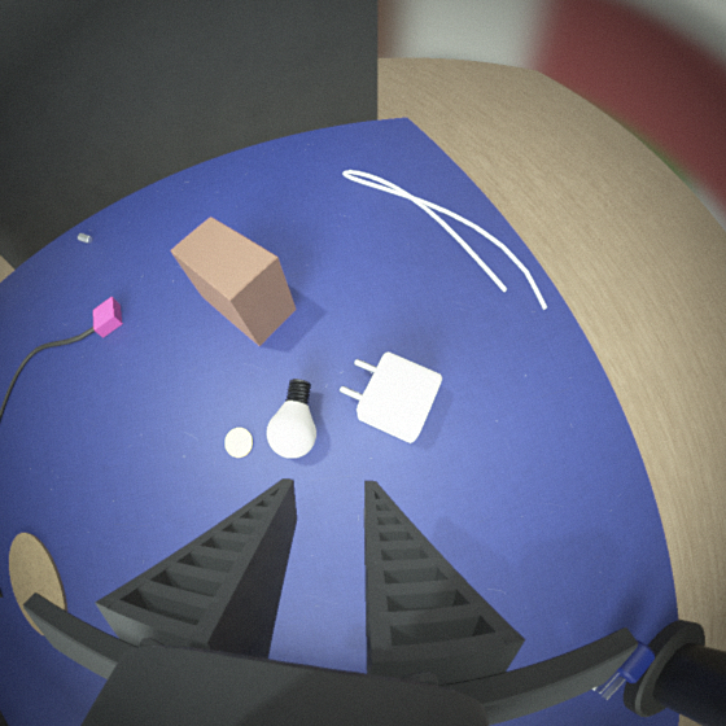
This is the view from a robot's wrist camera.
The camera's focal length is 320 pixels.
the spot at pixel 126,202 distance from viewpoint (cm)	30.6
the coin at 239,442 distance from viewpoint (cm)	18.7
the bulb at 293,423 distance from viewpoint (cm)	16.7
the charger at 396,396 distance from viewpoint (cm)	17.3
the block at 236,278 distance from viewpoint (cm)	16.9
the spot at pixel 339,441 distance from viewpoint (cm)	18.9
